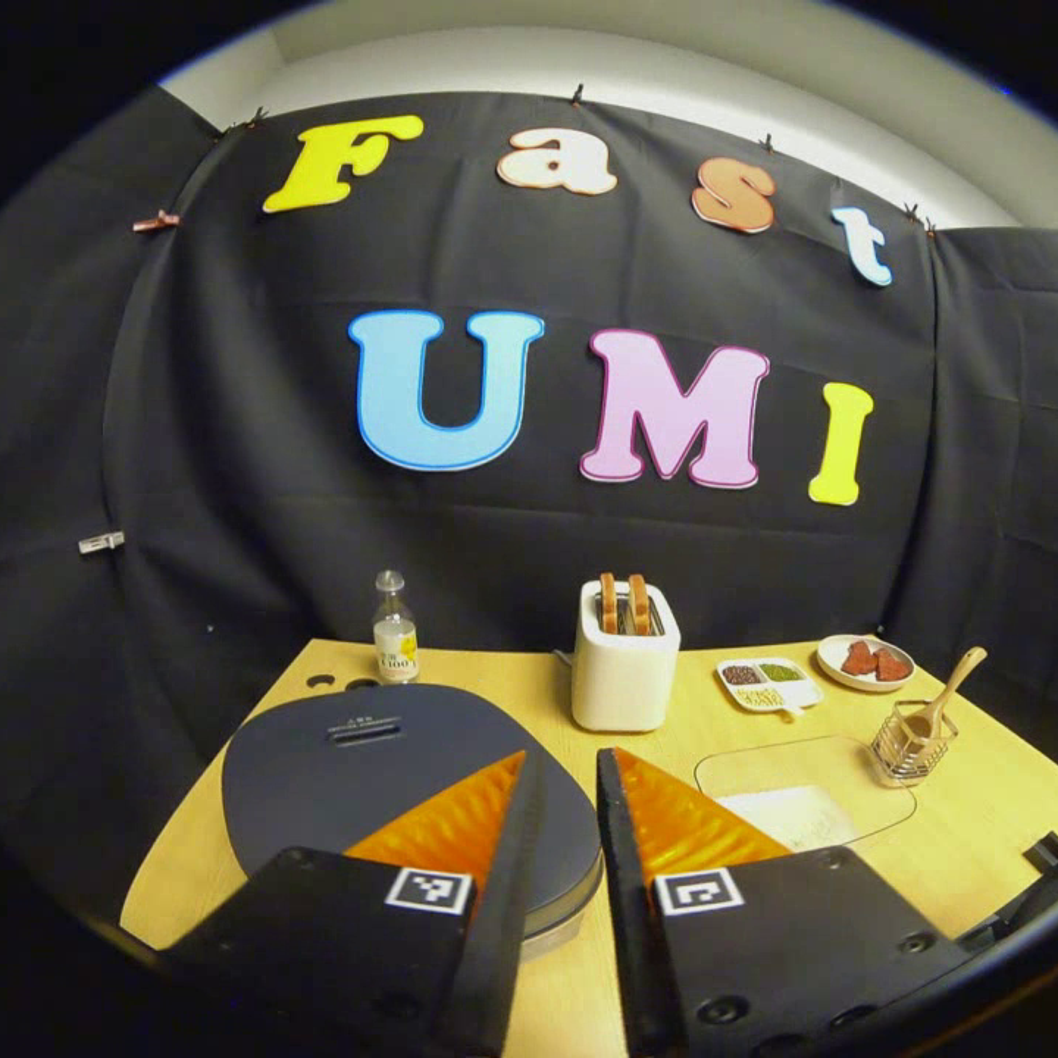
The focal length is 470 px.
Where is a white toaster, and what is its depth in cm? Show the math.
Position in the image: (620, 663)
Edge pixels: (575, 654), (675, 662)
Size in pixels = sqrt((675 - 575)^2 + (662 - 654)^2) = 100 px
Real size: about 12.7 cm
Depth = focal length * real size / size in pixels = 470 * 12.7 / 100 = 59.7 cm
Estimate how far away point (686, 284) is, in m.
0.756
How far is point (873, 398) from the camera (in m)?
0.882
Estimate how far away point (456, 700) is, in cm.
35.5
